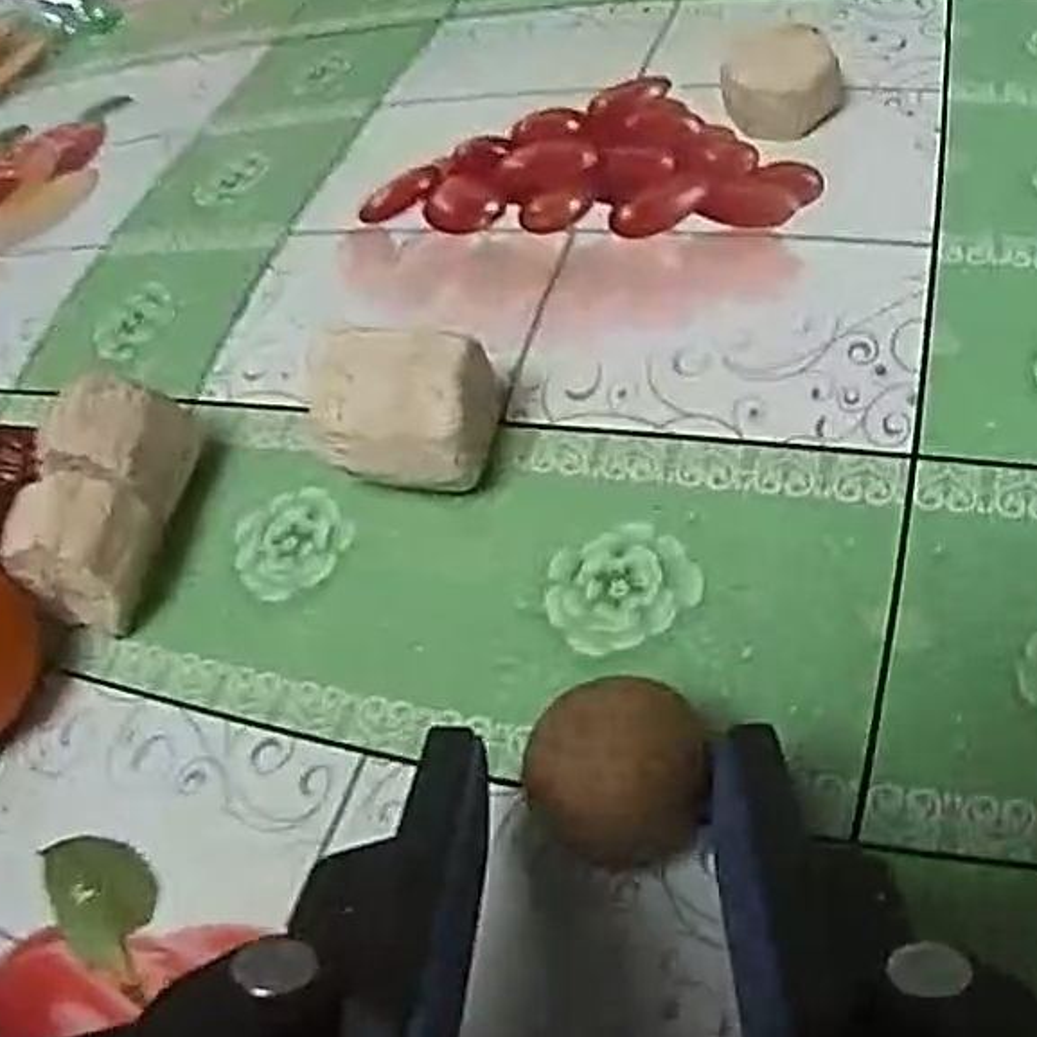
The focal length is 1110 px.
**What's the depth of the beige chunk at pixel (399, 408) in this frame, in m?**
0.163

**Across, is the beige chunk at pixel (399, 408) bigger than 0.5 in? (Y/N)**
Y

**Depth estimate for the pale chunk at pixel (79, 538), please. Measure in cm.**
16.3

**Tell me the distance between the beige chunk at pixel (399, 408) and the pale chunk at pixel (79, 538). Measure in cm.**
5.6

